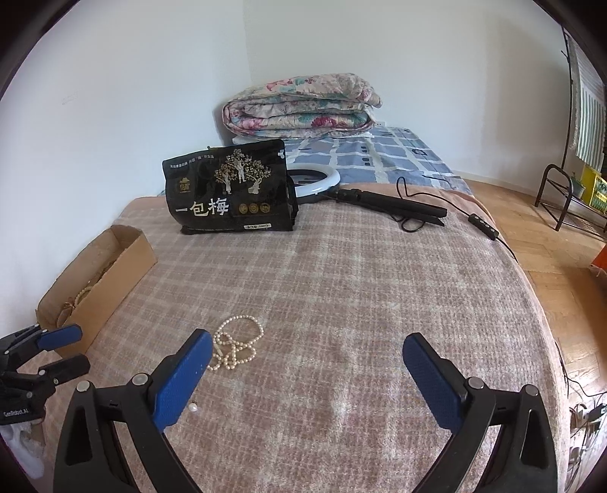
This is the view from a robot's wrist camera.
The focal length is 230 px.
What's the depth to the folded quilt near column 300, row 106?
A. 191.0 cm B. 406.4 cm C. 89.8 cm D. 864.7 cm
C
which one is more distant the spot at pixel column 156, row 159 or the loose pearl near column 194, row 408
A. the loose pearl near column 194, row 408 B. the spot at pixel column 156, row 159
B
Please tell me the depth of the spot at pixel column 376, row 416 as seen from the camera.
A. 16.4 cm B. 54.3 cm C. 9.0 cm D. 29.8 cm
A
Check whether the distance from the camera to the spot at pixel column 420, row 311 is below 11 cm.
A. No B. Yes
A
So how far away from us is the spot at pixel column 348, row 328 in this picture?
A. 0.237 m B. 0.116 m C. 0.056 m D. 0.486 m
A
